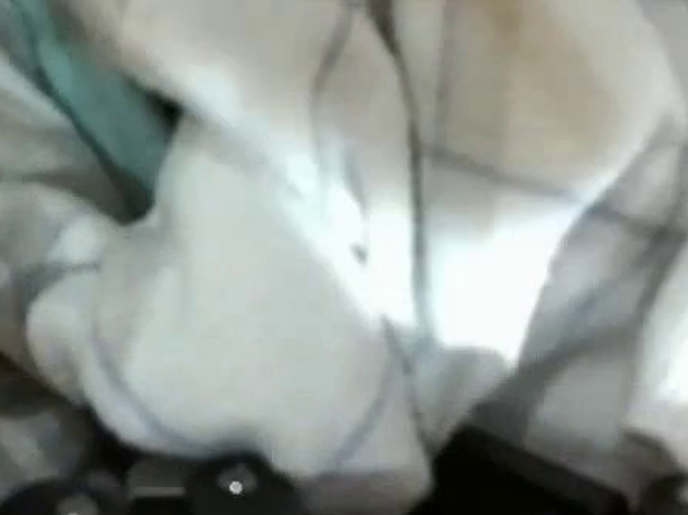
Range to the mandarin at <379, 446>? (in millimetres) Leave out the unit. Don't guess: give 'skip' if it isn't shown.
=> skip
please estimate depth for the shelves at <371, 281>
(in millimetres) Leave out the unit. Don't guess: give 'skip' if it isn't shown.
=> skip
Estimate the distance from the camera to the checkered cloth at <252, 279>. (in millimetres) Leave out the unit. Don't guess: give 'skip' if it isn't shown.
=> 132
